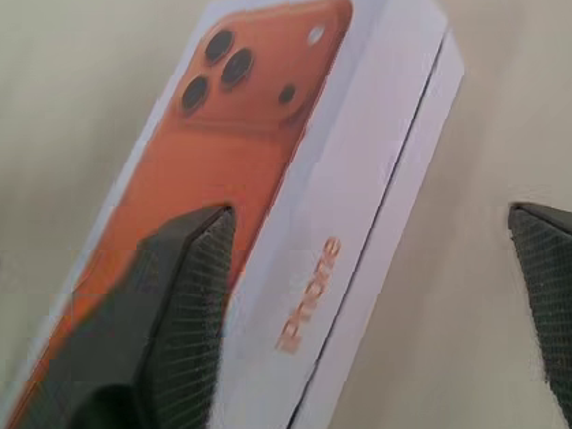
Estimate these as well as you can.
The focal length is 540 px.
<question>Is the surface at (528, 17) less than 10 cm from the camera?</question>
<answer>nope</answer>
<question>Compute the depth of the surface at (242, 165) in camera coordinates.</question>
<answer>The surface at (242, 165) sits about 15.4 cm away.</answer>
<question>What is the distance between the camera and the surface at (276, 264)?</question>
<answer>Roughly 13.2 cm.</answer>
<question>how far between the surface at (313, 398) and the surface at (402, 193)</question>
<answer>Close to 6.3 cm.</answer>
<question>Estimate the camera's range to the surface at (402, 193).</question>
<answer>16.1 cm.</answer>
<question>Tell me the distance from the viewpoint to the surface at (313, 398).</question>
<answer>Its depth is about 14.6 cm.</answer>
